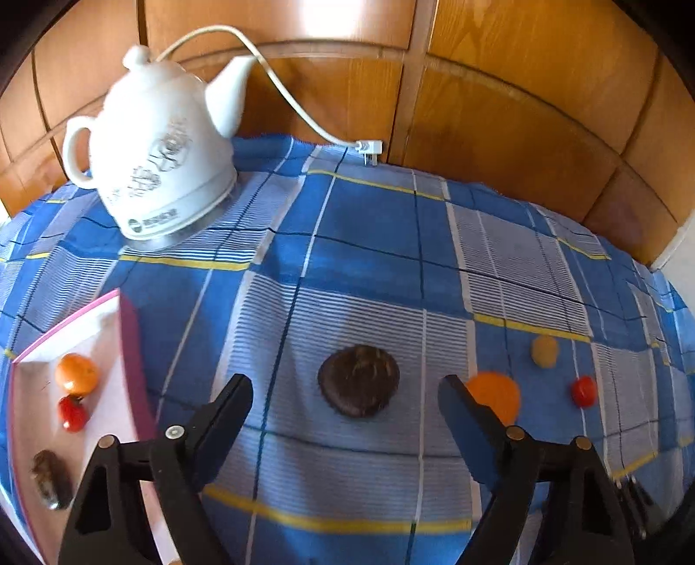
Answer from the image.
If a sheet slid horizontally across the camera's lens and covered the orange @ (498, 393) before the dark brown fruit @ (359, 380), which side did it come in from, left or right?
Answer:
Right.
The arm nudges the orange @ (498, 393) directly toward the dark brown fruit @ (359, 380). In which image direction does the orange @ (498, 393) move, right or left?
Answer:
Left.
